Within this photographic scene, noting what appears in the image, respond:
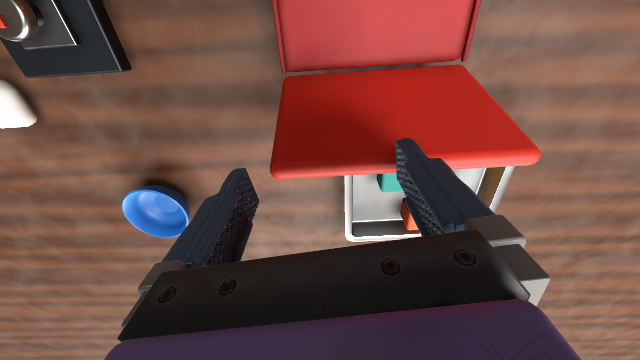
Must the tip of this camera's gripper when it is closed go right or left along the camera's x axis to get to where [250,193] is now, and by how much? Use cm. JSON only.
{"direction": "left", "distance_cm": 4.6}

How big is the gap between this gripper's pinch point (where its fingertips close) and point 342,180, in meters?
0.20

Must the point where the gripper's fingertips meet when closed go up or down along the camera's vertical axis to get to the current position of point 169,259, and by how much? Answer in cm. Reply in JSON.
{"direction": "down", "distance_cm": 3.6}

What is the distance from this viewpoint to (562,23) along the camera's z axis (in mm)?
247

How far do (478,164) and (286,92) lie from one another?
0.530ft

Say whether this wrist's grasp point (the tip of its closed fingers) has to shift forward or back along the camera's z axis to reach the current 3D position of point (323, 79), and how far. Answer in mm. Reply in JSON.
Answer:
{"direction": "forward", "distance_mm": 70}

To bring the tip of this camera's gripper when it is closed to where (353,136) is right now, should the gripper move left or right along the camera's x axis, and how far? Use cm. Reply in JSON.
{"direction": "right", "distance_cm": 2.3}

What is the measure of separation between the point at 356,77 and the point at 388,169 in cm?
11.3

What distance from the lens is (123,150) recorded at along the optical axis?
0.32m

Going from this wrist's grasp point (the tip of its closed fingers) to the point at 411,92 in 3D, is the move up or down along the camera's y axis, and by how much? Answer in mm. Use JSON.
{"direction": "up", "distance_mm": 70}

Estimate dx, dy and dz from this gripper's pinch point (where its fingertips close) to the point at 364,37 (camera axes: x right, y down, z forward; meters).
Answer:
(0.040, -0.128, 0.065)

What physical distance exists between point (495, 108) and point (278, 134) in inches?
6.56

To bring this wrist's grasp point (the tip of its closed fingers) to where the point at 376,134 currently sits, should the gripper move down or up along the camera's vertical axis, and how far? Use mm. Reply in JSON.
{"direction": "up", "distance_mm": 28}

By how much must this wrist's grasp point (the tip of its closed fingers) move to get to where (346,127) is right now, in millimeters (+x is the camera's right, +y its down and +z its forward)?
(18, -34, 22)

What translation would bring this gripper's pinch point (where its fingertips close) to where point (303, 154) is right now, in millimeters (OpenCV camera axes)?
(-13, -13, 6)

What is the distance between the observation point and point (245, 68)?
0.881ft

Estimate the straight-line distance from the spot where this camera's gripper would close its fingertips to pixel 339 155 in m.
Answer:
0.02

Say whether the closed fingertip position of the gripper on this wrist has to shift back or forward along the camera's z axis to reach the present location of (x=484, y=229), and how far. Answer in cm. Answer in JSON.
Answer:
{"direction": "back", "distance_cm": 8.1}

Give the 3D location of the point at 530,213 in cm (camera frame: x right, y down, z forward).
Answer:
(34.5, 5.5, 38.4)

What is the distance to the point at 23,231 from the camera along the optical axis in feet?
1.32
